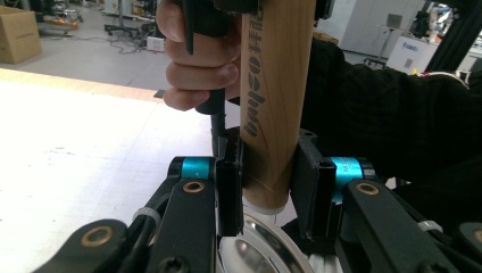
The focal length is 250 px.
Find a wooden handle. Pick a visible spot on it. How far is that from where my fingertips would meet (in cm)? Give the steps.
Where the fingertips would meet: at (262, 152), depth: about 11.4 cm
Wooden handle: at (279, 29), depth: about 7.3 cm
Forward = object depth - fingertip depth = 7.3 - 11.4 = -4.1 cm
Right of the fingertips: about 0.2 cm
Down from the fingertips: about -3.9 cm
Straight-line distance = sqrt(forward^2 + right^2 + down^2) = sqrt((-4.1)^2 + 0.2^2 + (-3.9)^2) = 5.7 cm
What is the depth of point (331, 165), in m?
0.078
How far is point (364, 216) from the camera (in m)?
0.060
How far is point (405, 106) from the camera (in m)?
0.300
